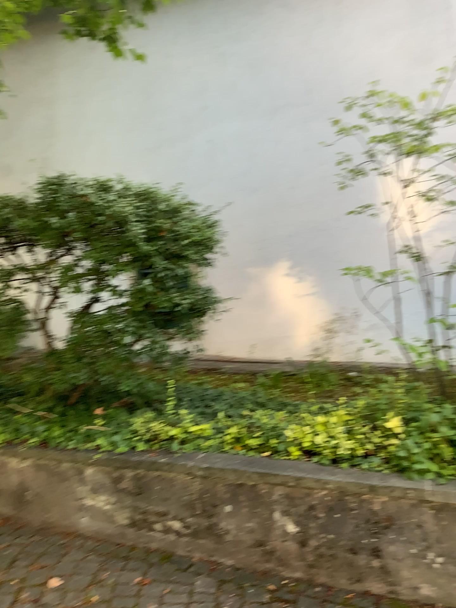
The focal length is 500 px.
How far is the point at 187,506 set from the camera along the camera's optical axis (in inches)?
98.4

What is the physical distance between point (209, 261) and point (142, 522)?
1422 mm

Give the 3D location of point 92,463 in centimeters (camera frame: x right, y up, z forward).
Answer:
(-74, -91, 277)

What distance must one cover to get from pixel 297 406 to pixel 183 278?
979 mm

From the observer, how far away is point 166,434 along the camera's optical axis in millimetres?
2680

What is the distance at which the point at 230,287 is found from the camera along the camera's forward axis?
312 cm

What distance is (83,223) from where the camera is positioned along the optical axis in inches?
110

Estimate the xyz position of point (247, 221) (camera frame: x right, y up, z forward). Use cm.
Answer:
(15, 56, 367)

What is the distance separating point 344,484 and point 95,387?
1812 mm

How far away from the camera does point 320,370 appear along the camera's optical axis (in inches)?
160

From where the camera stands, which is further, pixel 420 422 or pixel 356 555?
pixel 420 422

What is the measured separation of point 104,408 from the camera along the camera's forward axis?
3.15 metres

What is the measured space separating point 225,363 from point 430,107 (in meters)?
2.41

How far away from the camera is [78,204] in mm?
2820

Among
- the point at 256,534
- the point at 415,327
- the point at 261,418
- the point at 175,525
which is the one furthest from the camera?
the point at 415,327

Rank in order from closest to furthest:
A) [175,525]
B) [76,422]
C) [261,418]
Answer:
[175,525], [261,418], [76,422]

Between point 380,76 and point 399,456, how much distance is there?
2.18 meters

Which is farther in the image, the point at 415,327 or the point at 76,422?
the point at 415,327

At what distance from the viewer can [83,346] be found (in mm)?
3215

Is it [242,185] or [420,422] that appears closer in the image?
[420,422]

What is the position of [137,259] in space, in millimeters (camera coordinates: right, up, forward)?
(-480, 207, 2715)

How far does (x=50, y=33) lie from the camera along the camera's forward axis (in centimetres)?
399

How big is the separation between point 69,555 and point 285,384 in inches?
70.0
